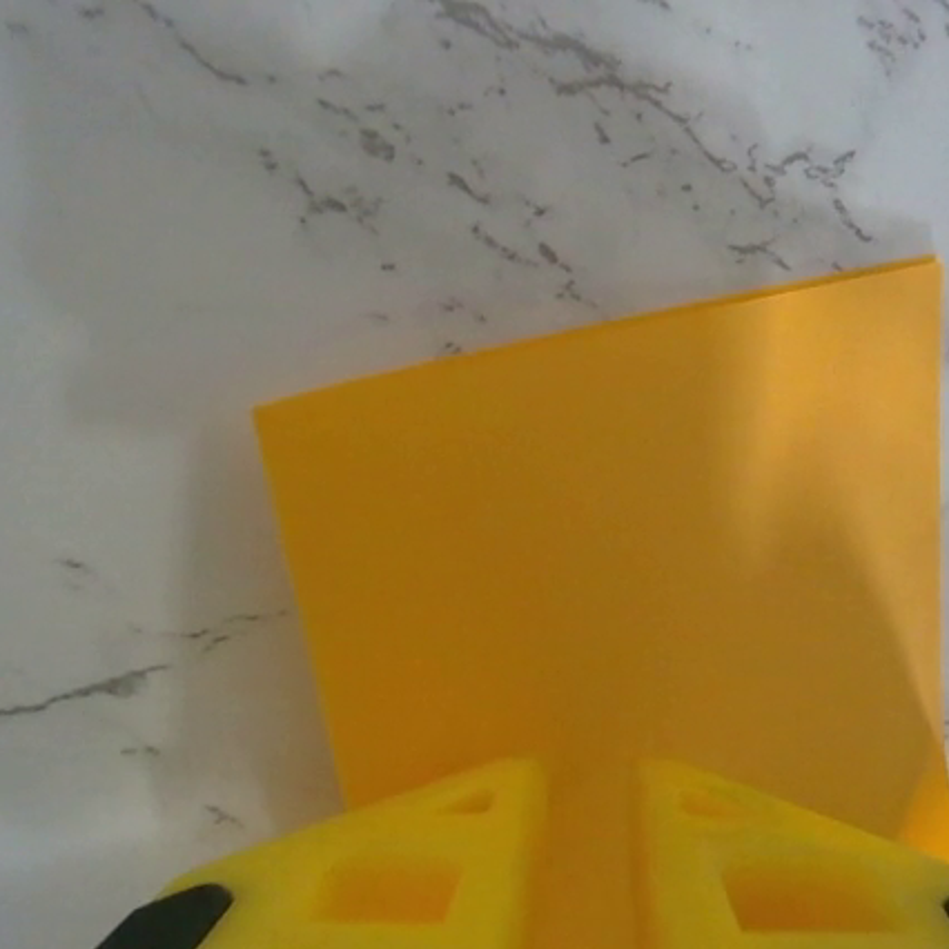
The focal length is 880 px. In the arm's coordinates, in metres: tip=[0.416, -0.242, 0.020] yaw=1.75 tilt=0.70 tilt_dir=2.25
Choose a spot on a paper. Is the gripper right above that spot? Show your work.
Paper: at (629, 513)
Going straight down, the gripper lands at: (564, 785)
Gap right in the image ~ 0.009 m
Gap up in the image ~ 0.031 m
Image right, in the arm's axes = (cos(yaw), sin(yaw)) = (cos(1.75), sin(1.75)) = (-0.178, 0.984)
Image up, in the arm's axes = (-sin(yaw), cos(yaw)) = (-0.984, -0.178)
Move = gap right * image right + gap up * image up = 0.009 * (-0.178, 0.984) + 0.031 * (-0.984, -0.178) = (-0.032, 0.003) m
New position = tip + move = (0.416, -0.242) + (-0.032, 0.003) = (0.384, -0.239) m
Distance to move = sqrt((-0.032)**2 + 0.003**2) = 0.032 m
Lined up (within 0.02 m)? 0.032 >= 0.02, so no
